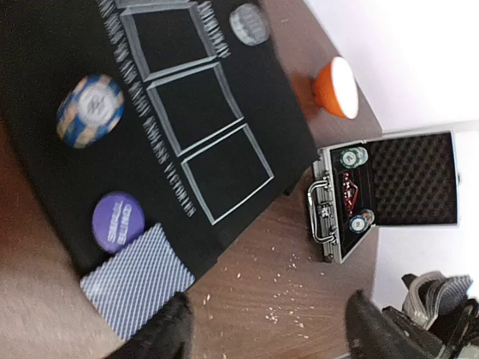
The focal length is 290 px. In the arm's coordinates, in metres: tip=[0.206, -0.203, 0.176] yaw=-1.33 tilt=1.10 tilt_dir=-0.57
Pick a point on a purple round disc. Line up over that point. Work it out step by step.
Purple round disc: pixel (118, 215)
Spot straight below the gripper: (101, 259)
Error right in the image ≈ 0.013 m
Error up in the image ≈ 0.034 m
Image right, in the arm's axes = (cos(yaw), sin(yaw)) = (cos(-1.33), sin(-1.33)) = (0.238, -0.971)
Image up, in the arm's axes = (-sin(yaw), cos(yaw)) = (0.971, 0.238)
Move = error right × image right + error up × image up = 0.013 × (0.238, -0.971) + 0.034 × (0.971, 0.238) = (0.036, -0.005) m
New position = tip + move = (0.206, -0.203) + (0.036, -0.005) = (0.242, -0.208) m
Length of the move = √(0.036² + (-0.005)²) = 0.036 m
Lined up before moving (within 0.02 m)? 0.036 ≥ 0.02, so no
